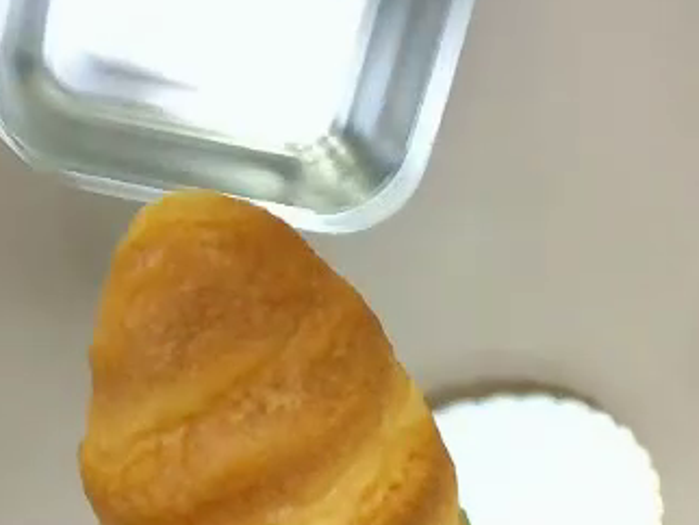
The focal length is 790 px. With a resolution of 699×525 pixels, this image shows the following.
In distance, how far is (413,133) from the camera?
23.3 centimetres

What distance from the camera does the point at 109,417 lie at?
102 millimetres

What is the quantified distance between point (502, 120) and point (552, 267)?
0.07 metres

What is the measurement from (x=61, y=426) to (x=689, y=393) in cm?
30.3

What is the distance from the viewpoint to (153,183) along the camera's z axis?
21.6 centimetres

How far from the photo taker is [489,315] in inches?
12.91

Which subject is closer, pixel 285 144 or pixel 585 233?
pixel 285 144

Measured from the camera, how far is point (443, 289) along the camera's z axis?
1.041 ft

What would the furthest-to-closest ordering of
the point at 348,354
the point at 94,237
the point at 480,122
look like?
the point at 480,122
the point at 94,237
the point at 348,354

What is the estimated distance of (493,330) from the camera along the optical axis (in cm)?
33.1

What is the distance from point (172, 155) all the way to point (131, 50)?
43mm

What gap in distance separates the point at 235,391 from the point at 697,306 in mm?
321

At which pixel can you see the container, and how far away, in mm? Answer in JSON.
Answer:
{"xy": [246, 7], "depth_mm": 258}

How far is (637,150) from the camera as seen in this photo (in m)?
0.32

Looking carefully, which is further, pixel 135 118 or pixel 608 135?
pixel 608 135

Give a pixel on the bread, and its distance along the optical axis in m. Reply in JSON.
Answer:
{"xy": [272, 510], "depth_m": 0.098}

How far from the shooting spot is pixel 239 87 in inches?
10.50

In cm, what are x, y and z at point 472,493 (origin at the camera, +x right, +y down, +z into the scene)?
(5.9, 10.5, 35.1)

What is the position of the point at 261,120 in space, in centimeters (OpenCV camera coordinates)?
(-3.0, -5.0, 27.2)

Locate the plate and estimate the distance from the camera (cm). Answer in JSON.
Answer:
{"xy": [558, 487], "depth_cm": 36.3}
